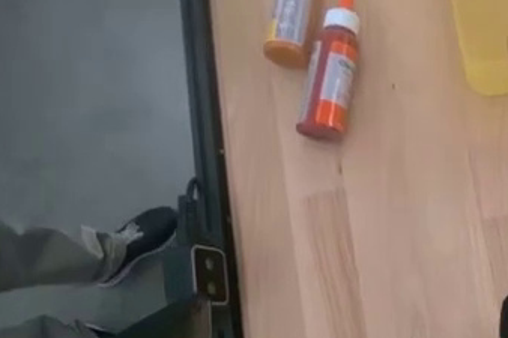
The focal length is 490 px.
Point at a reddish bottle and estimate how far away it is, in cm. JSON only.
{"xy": [322, 123], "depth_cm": 35.1}
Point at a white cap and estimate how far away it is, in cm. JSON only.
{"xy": [341, 17], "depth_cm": 35.9}
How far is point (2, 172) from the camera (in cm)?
151.1
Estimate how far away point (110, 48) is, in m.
1.451
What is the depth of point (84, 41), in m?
1.483
